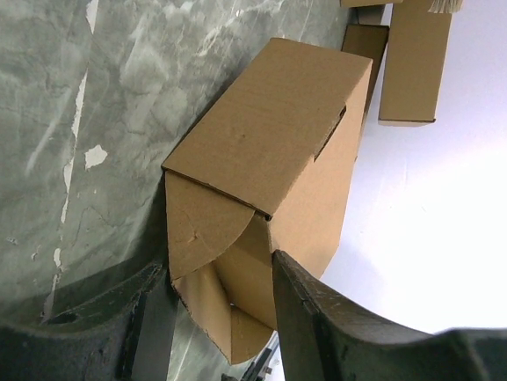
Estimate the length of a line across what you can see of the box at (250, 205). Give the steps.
Real size ≈ 18.5 cm
Edges: (221, 350), (284, 39)
Size in the image = sqrt((284 - 221)^2 + (350 - 39)^2) = 317 px
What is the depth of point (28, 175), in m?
0.084
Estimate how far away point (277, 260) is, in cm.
13.4
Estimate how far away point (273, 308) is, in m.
0.211
